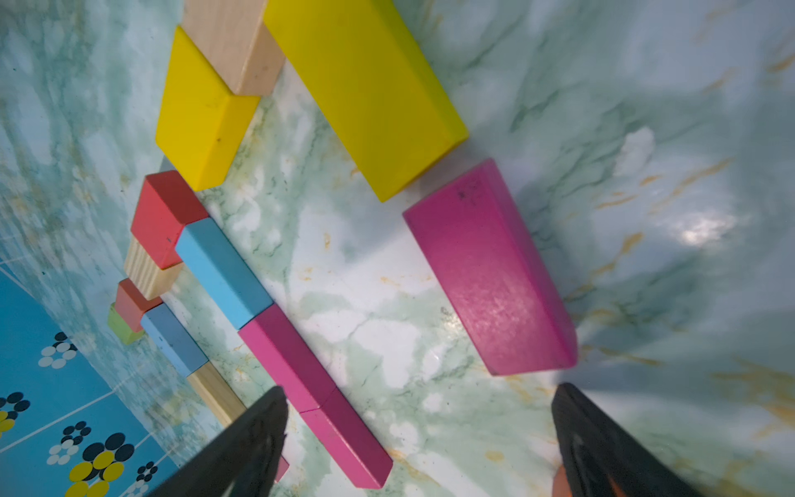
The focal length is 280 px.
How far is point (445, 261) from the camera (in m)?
0.085
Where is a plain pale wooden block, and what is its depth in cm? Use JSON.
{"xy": [225, 28], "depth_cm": 8.8}
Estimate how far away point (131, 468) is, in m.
0.556
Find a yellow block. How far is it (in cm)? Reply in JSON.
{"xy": [205, 116], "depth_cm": 10.6}
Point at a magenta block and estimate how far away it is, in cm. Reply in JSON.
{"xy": [335, 423], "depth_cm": 15.8}
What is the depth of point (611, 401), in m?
0.095
